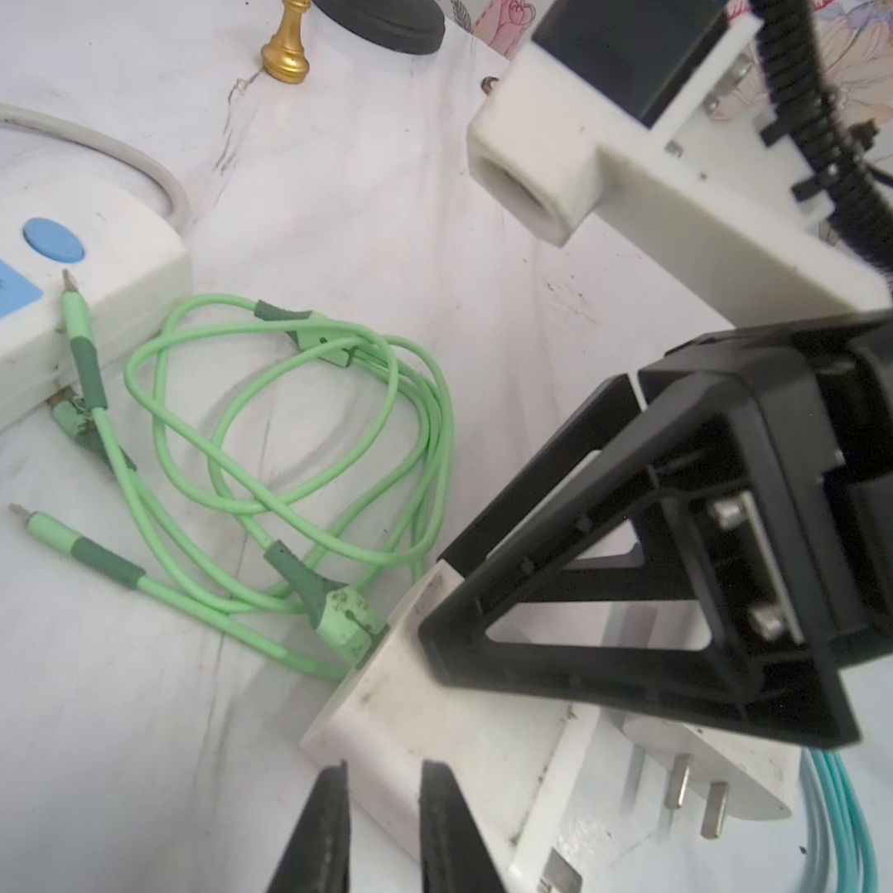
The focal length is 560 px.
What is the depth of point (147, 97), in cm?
27.6
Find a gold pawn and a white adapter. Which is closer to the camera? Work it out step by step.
Gold pawn: at (283, 52), depth ≈ 32.6 cm
White adapter: at (509, 742), depth ≈ 13.2 cm
Comparison: 13.2 < 32.6
Closer to the camera: white adapter
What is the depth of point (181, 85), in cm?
29.1
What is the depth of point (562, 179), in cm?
10.9
